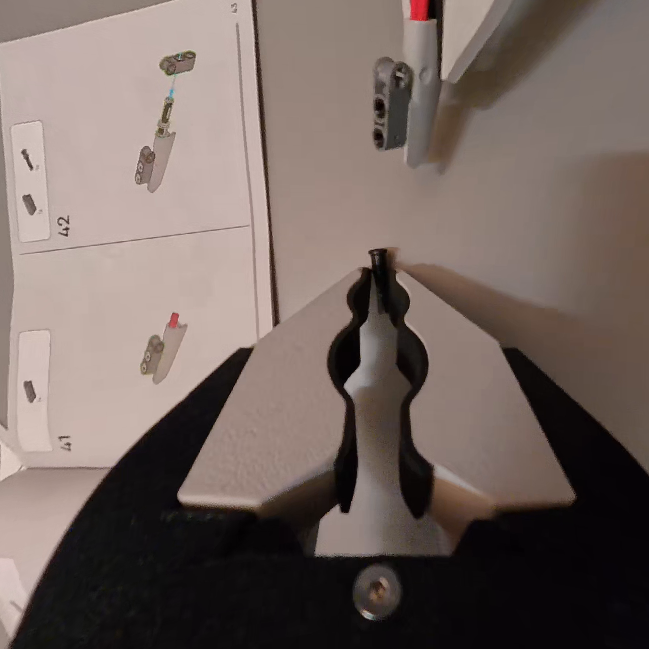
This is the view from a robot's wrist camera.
What's the depth of the point at (270, 342) in this frame (centimeters)? Answer in a sentence.
Answer:
Its depth is about 10.2 cm.
How far back from the lens is the point at (382, 261) (centimeters)? Tell me briefly.
Answer:
Estimated at 14.6 cm.
Which object has the greater depth, the point at (382, 333) or the point at (30, 38)? Answer in a sentence.
Answer:
The point at (30, 38) is deeper.
Which of the point at (74, 482) and the point at (466, 81) is the camera farther from? Tell me briefly.
Answer:
Looks like the point at (74, 482).
Camera-to-point at (6, 192) range (centimeters)? Tell me briefly.
Answer:
About 20.7 cm from the camera.
